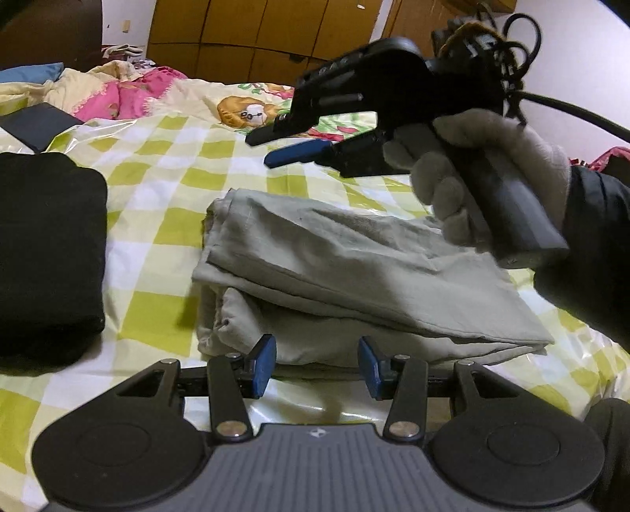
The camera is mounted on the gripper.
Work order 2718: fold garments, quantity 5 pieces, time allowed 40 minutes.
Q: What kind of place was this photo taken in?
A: It was taken indoors, in what looks like a bedroom.
Q: How far into the scene is the green-and-white checked bed cover near <157, 205>, counting from the camera? In millimeters, please.
A: 288 millimetres
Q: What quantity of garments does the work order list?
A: 5 pieces
Q: What depth does the camera see the grey pants near <354, 284> at? In millimeters, please.
A: 236 millimetres
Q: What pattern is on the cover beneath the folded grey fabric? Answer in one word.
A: Checked
Q: Quick one: depth of pixel <337, 96>? In millimeters, please.
A: 163 millimetres
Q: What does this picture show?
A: A gloved hand holds a black gripper device over a folded grey garment on a checked bed cover, with another gripper's jaws in the foreground.
